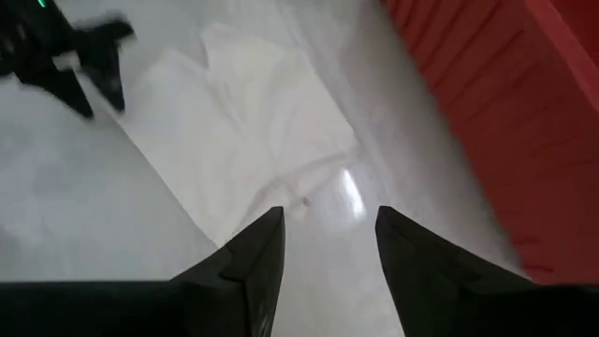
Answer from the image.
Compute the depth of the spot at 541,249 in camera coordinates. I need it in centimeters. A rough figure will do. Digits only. 32
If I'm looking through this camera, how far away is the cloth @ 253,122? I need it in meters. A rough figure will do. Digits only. 0.45
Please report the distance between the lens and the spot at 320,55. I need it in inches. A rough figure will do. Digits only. 19
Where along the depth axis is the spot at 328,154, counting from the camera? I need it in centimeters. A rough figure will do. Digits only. 43
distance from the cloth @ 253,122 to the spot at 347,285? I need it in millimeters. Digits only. 263
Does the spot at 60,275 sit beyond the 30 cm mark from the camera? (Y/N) Y
